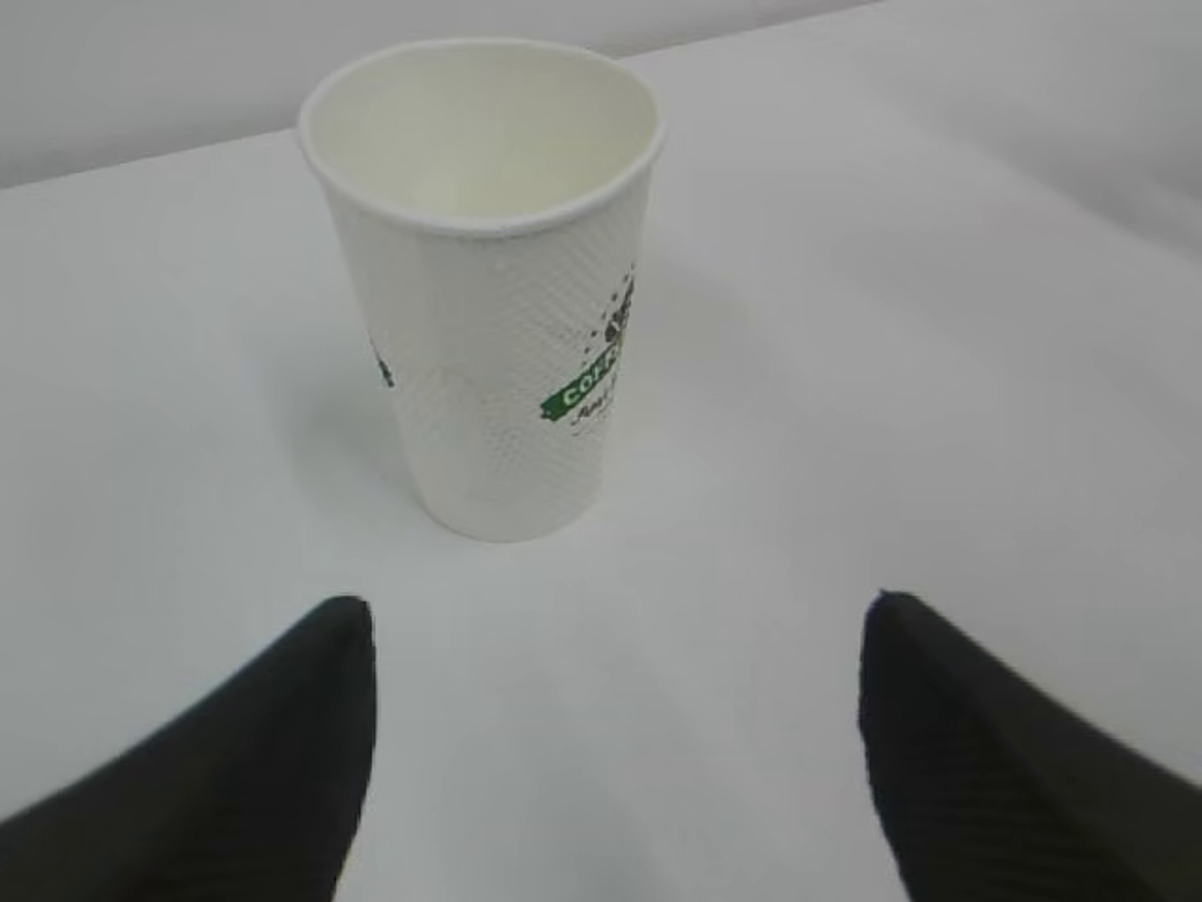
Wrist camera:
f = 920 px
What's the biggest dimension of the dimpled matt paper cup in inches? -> Somewhere around 4.9 inches.
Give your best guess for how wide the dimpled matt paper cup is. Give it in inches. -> Just about 2.6 inches.
